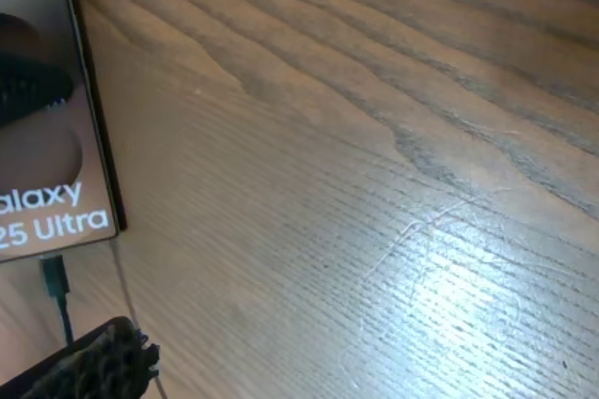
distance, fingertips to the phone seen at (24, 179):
24.8 centimetres
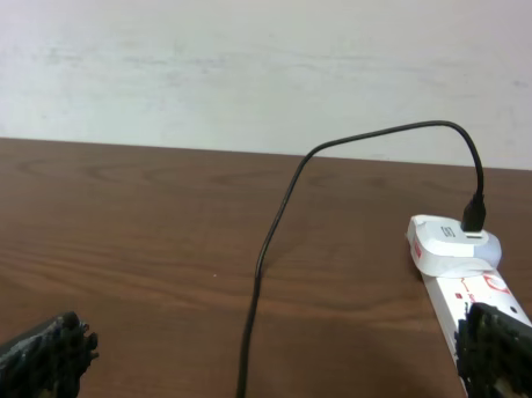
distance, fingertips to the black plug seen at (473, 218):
29.7 centimetres
